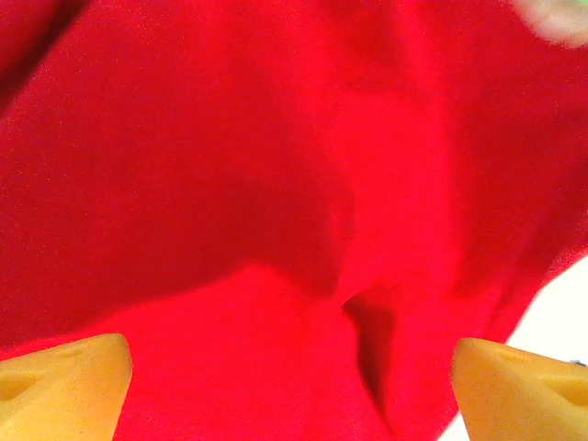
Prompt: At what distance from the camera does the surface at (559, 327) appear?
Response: 402 mm

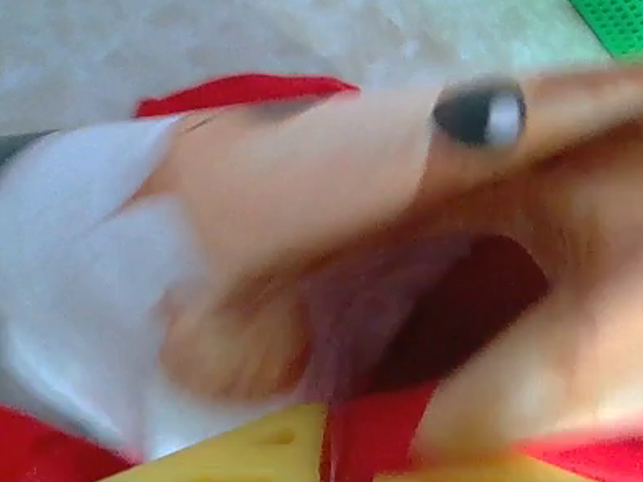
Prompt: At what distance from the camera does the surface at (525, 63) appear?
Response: 501 mm

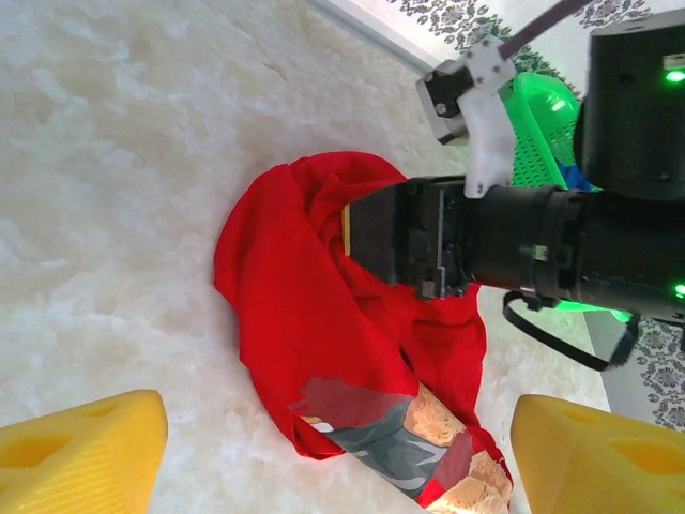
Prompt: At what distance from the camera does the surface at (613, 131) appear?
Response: 157 mm

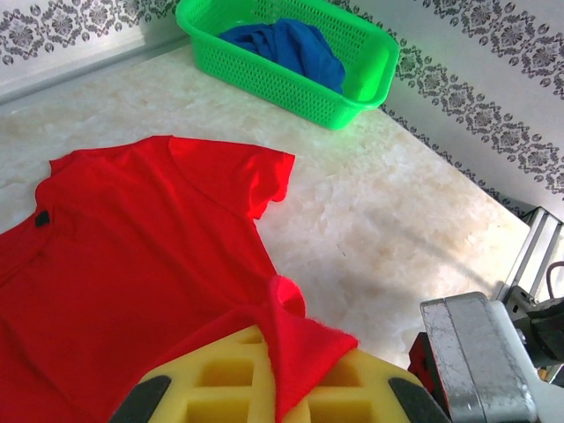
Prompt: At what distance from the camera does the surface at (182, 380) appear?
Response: 63 mm

